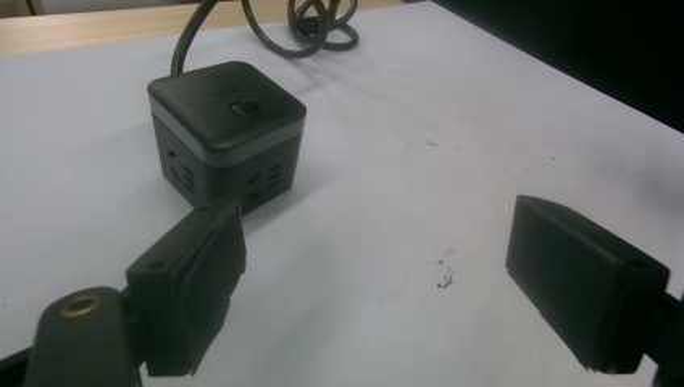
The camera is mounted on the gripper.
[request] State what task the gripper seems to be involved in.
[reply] The open gripper may be getting ready to grasp or interact with the power strip, though it isn't touching it.
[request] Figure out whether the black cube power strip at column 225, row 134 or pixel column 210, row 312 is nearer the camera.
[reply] pixel column 210, row 312
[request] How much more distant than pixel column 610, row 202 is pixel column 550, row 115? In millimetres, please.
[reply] roughly 88 millimeters
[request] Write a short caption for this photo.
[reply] A black cube-shaped power strip sits on a white tabletop in front of an open gripper.
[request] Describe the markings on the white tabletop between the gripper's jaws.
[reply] There are a few small, dark, irregular specks and scuffs on the surface.
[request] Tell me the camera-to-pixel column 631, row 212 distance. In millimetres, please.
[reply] roughly 293 millimeters
